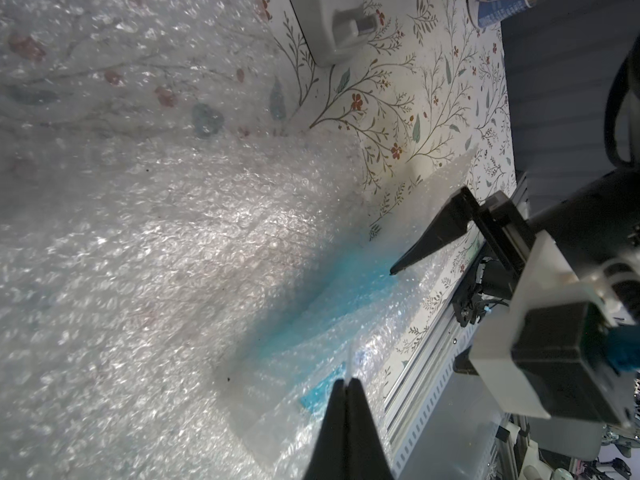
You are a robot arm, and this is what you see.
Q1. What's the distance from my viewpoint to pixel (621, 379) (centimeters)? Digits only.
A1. 8.6

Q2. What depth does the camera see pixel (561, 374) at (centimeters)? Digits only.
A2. 8.1

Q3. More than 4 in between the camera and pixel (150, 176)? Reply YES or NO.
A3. YES

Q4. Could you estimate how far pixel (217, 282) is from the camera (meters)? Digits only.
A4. 0.201

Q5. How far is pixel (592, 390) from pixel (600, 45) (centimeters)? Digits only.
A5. 62.5

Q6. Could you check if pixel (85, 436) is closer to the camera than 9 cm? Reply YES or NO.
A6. NO

